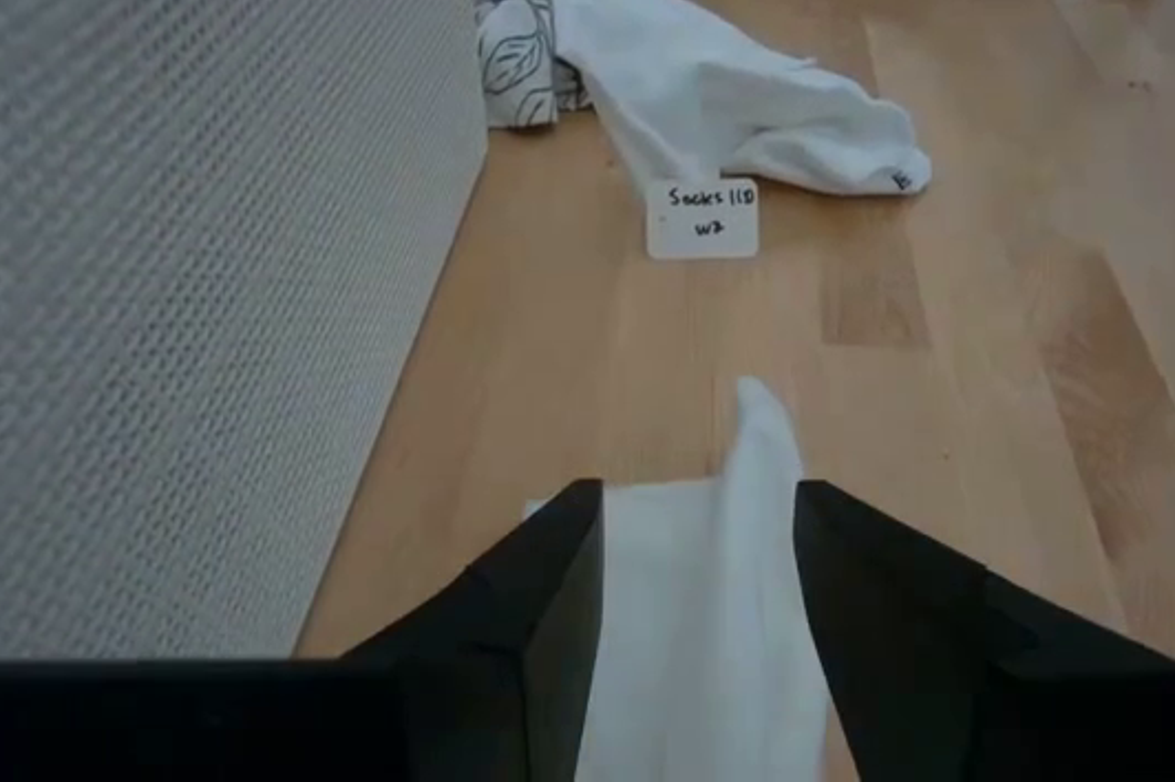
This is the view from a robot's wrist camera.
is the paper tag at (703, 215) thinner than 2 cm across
no
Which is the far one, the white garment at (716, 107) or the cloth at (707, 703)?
the white garment
